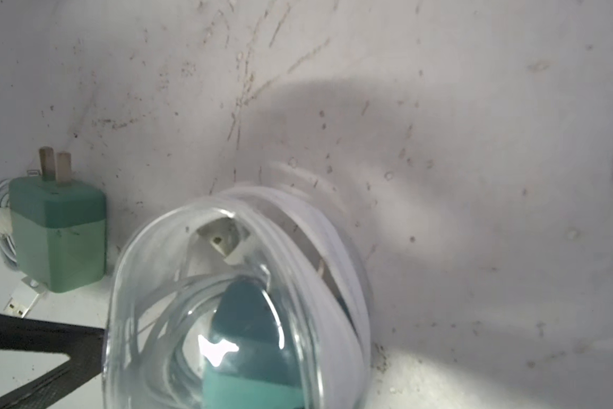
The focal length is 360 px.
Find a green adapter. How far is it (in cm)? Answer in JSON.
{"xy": [58, 207], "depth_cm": 16.1}
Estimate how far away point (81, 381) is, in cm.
14.4
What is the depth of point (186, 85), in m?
0.144
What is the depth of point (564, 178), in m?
0.088
